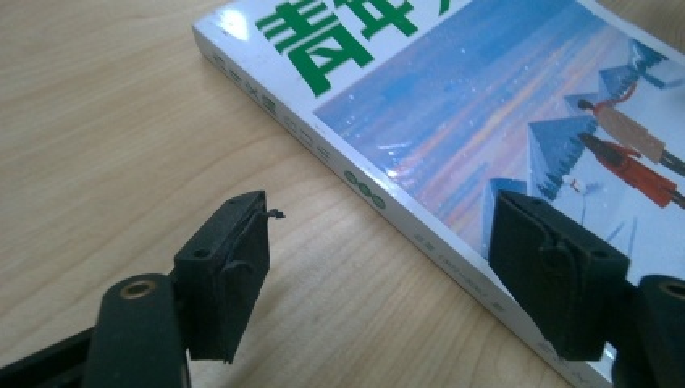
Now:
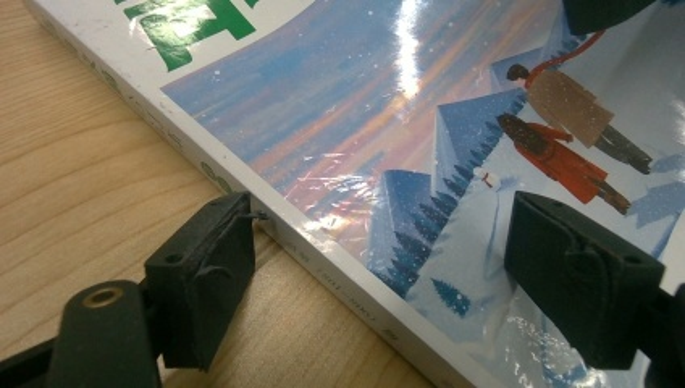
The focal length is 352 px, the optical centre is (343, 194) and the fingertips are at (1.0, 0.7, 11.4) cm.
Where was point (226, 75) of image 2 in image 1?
[359, 98]
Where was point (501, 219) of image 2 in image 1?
[587, 218]
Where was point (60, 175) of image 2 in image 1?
[240, 178]
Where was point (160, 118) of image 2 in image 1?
[314, 136]
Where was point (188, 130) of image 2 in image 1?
[337, 145]
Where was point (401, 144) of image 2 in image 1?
[501, 155]
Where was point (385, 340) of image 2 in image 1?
[490, 311]
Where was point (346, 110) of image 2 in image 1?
[454, 127]
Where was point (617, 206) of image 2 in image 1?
out of view
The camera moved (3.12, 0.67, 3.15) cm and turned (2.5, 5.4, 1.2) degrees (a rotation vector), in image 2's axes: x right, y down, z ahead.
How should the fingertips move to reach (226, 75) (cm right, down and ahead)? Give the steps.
Match in image 1: (359, 98)
Lens distortion: small
Corrected for the turn = (359, 98) rotated by (-2.5, -5.4, -1.2) degrees = (324, 114)
Shift in x = 324 − 226 = 98 px
Pixels from centre = 324 − 343 = -19 px
Depth = (focal length × move right − pixels from centre × move ahead) ÷ shift = (352 × 3.12 − (-19) × 3.15) ÷ 98 = (1098.24 − (-59.85)) ÷ 98 = 1158.09 ÷ 98 = 11.8 cm
Right of the camera = (x − centre x) × depth ÷ focal length = (226 − 343) × 11.8 ÷ 352 = -3.9 cm
Down from the camera = (y − centre y) × depth ÷ focal length = (75 − 194) × 11.8 ÷ 352 = -4.0 cm
Offset = (right, down, depth) − fingertips = (-3.9, -4.0, 11.8) − (1.0, 0.7, 11.4) = (-4.9, -4.7, 0.4) cm
Is that point where the fingertips would close? no
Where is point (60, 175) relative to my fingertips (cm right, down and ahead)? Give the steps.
Match in image 1: (240, 178)
Lens distortion: small
Corrected for the turn = (240, 178) rotated by (-2.5, -5.4, -1.2) degrees = (203, 196)
Shift in x = 203 − 60 = 143 px
Pixels from centre = 203 − 343 = -140 px
Depth = (focal length × move right − pixels from centre × move ahead) ÷ shift = (352 × 3.12 − (-140) × 3.15) ÷ 143 = (1098.24 − (-441)) ÷ 143 = 1539.24 ÷ 143 = 10.8 cm
Right of the camera = (x − centre x) × depth ÷ focal length = (60 − 343) × 10.8 ÷ 352 = -8.7 cm
Down from the camera = (y − centre y) × depth ÷ focal length = (175 − 194) × 10.8 ÷ 352 = -0.6 cm
Offset = (right, down, depth) − fingertips = (-8.7, -0.6, 10.8) − (1.0, 0.7, 11.4) = (-9.7, -1.3, -0.6) cm
Is that point where the fingertips would close? no
